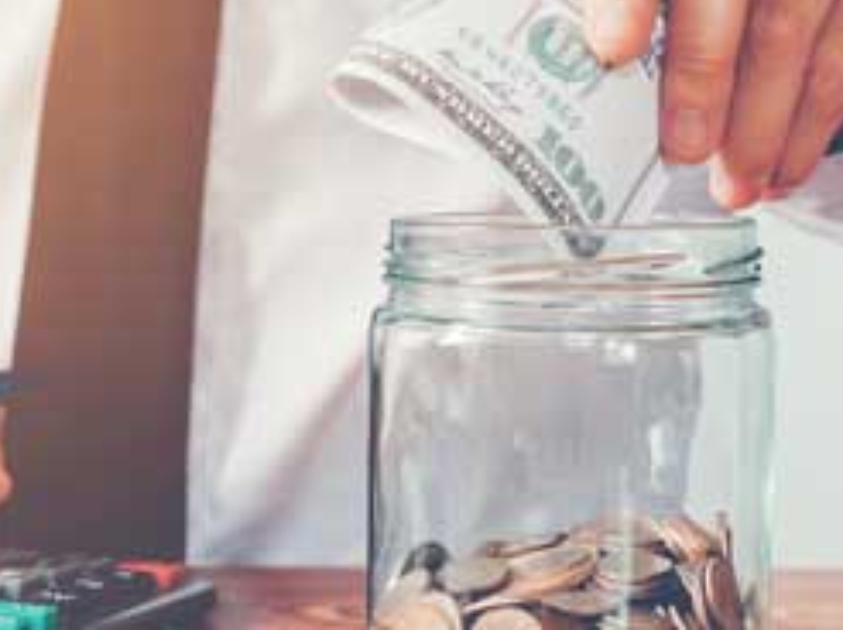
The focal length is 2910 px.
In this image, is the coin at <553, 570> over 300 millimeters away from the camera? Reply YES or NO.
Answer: YES
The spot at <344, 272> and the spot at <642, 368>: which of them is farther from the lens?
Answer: the spot at <344, 272>
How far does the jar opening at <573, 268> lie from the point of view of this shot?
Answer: approximately 669 millimeters
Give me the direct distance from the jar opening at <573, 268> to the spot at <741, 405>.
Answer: approximately 86 millimeters
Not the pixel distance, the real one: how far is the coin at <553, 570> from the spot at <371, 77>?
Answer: approximately 118 millimeters
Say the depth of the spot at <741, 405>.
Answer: approximately 732 millimeters
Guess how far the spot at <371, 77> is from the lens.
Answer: approximately 645 millimeters
